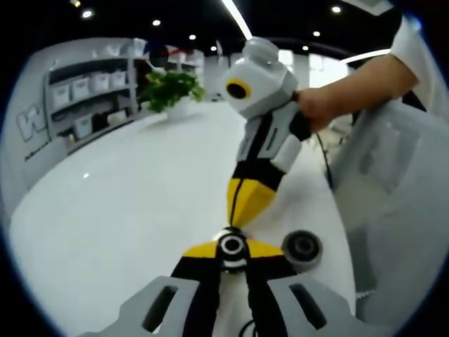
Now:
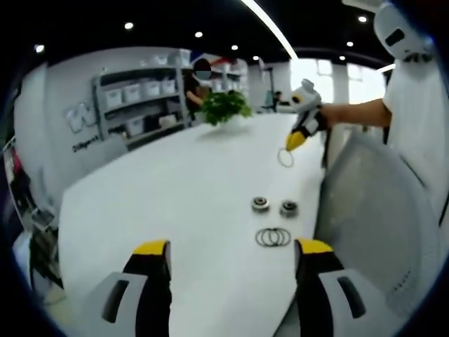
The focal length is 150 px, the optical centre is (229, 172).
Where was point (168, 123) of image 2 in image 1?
[118, 120]
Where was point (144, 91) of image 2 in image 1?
[93, 85]
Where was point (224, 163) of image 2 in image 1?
[163, 158]
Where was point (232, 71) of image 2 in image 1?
[187, 61]
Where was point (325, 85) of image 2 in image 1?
hidden
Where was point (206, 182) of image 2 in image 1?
[128, 196]
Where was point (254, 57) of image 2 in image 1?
[212, 48]
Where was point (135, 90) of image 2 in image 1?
[83, 84]
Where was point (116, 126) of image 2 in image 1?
[66, 129]
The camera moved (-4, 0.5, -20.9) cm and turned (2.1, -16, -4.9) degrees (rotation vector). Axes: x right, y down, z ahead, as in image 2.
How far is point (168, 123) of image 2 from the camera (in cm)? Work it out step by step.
In image 1: (118, 120)
Lens distortion: too large to triangulate
Depth ≈ 239.6 cm
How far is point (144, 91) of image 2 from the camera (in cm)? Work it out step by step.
In image 1: (93, 85)
Lens distortion: too large to triangulate
Depth ≈ 173.7 cm
